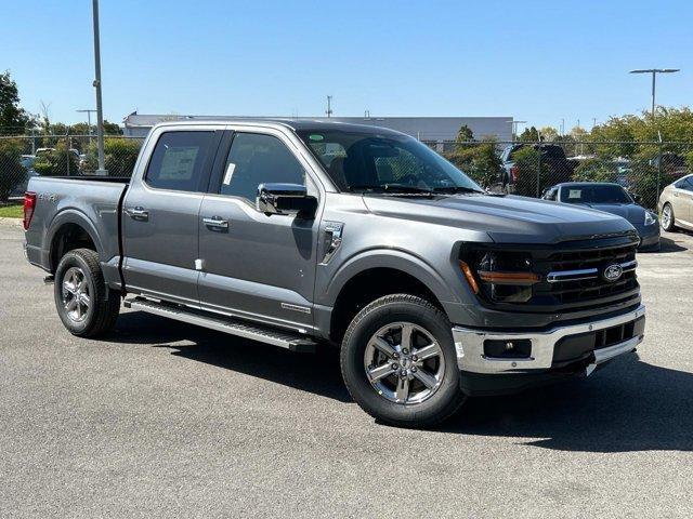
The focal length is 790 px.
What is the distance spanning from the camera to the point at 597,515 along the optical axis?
3.81 meters

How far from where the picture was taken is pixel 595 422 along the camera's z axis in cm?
519

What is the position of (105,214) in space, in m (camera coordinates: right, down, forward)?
(-2.13, -0.40, 7.00)

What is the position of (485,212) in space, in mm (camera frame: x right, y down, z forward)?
(868, -294, 4949)

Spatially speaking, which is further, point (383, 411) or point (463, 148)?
point (463, 148)

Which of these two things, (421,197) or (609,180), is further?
(609,180)

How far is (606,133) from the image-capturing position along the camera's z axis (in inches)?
1500

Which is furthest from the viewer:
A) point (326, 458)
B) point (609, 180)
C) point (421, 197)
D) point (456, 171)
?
point (609, 180)

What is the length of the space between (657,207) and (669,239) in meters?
2.78

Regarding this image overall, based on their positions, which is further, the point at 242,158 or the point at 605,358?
the point at 242,158

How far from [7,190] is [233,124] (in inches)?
767

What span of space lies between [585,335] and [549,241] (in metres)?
0.61

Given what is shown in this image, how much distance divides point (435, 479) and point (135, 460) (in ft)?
5.49

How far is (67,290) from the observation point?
24.9 ft

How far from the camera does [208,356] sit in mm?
6902

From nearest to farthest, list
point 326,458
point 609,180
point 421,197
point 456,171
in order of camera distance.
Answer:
point 326,458 < point 421,197 < point 456,171 < point 609,180

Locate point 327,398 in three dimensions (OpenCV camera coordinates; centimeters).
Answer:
(-14, 100, 572)

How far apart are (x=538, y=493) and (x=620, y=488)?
0.45m

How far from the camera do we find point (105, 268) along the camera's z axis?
7062 millimetres

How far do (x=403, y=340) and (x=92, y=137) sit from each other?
22182 millimetres

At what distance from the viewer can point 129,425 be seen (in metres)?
5.05

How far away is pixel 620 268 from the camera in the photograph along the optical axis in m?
5.12

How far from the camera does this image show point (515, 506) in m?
3.89
